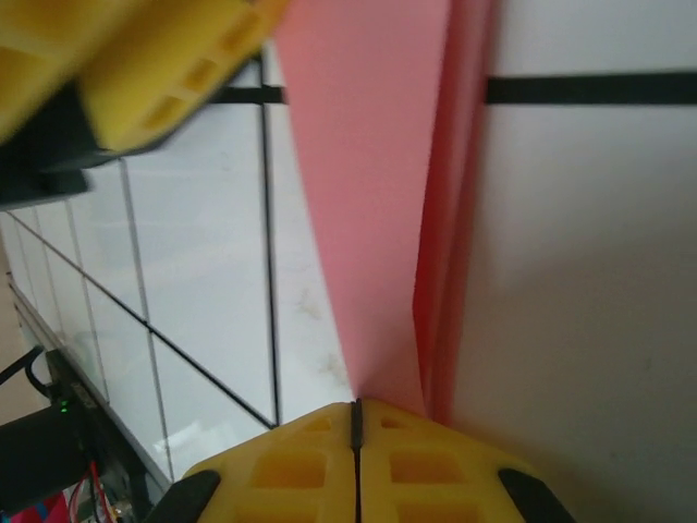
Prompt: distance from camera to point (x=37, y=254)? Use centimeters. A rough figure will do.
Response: 36 centimeters.

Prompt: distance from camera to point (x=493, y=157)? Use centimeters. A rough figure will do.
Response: 7 centimeters.

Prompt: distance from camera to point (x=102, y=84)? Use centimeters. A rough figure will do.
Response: 8 centimeters.

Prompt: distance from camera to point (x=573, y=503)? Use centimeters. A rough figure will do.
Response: 7 centimeters.

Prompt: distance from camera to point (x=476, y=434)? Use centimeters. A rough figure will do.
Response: 8 centimeters.

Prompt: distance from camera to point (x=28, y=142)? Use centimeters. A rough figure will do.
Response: 9 centimeters.

